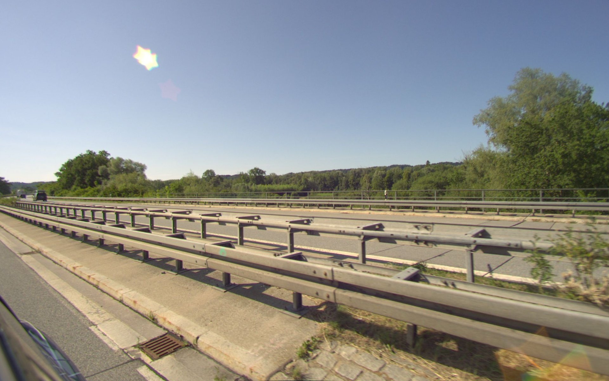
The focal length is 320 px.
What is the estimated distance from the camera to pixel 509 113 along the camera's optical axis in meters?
32.1

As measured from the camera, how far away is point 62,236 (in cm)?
1021

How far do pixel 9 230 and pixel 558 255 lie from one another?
17716 mm

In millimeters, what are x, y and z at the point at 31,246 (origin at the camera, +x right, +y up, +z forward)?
(-7560, -1555, 8916)

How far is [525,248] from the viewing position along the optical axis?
3.29 metres

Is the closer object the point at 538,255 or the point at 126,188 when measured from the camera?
the point at 538,255

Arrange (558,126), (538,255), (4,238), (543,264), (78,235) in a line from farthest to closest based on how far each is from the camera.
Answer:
1. (558,126)
2. (4,238)
3. (78,235)
4. (538,255)
5. (543,264)

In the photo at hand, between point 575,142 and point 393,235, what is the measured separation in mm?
21787

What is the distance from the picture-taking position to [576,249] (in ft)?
8.81

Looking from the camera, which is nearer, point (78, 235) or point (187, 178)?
point (78, 235)

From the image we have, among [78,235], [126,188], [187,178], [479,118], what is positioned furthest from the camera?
[126,188]

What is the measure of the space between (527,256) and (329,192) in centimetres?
1911

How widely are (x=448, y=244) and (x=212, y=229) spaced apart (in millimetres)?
8090

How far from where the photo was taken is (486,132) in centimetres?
3400

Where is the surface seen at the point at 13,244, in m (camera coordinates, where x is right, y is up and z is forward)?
(-9.00, -1.69, 9.95)

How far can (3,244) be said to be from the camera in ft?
33.0

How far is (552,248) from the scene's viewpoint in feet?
9.06

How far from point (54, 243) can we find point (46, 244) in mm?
221

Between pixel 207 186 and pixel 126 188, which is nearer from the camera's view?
pixel 207 186

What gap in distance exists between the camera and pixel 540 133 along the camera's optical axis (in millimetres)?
20871

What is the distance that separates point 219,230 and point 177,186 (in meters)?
45.3

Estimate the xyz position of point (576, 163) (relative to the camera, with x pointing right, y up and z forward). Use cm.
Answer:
(1605, 147, 1833)

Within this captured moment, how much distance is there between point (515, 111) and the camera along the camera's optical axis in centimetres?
3182
